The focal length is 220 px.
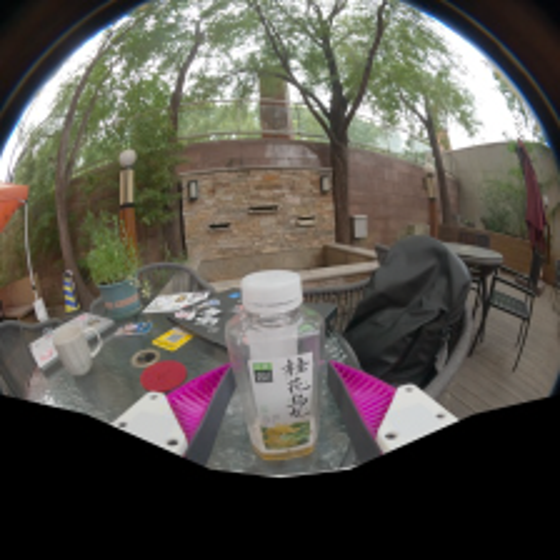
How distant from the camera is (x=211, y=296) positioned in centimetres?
66.5

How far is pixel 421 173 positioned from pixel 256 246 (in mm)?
4659

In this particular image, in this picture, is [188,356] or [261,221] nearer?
[188,356]

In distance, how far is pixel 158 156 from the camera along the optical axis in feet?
7.164

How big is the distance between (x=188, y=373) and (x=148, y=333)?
209mm

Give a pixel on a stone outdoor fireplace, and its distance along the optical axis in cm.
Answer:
(258, 206), 335.5 cm

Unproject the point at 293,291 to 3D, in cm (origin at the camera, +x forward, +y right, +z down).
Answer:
(13.6, 0.8, 0.8)

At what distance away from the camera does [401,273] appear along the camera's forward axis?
0.462 metres

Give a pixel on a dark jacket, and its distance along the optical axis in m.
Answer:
(408, 313), 0.411 m

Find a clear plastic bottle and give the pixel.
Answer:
(276,366)

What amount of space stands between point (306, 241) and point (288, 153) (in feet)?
5.244

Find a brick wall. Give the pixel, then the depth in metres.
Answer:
(396,196), 4.219 metres

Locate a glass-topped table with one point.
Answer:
[101, 376]

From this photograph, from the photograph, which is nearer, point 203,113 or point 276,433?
point 276,433

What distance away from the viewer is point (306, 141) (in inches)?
133.19

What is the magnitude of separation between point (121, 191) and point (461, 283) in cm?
289.5

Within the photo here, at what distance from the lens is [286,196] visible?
3438 millimetres

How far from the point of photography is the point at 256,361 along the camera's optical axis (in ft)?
0.423

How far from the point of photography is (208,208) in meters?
3.138

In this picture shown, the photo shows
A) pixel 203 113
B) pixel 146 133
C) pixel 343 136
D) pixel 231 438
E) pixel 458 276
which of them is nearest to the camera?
pixel 231 438

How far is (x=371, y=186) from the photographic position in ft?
13.071

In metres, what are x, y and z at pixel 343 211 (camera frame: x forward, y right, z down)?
(3.700, 1.123, -1.217)
